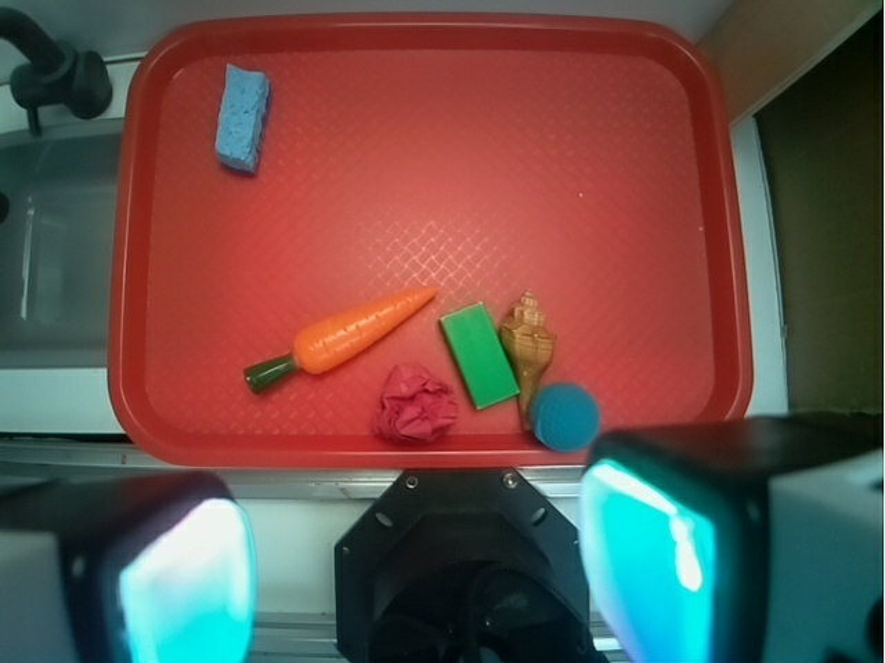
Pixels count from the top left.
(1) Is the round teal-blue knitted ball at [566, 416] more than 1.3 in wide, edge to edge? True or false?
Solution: true
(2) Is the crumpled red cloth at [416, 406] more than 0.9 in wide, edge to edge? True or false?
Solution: true
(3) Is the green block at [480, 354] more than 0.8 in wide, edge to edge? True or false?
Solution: true
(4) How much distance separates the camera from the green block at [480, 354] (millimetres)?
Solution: The camera is 285 mm from the green block at [480, 354].
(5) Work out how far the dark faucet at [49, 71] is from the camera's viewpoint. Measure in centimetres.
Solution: It's roughly 28.1 cm from the lens.
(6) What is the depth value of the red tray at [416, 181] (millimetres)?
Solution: Maybe 303 mm.
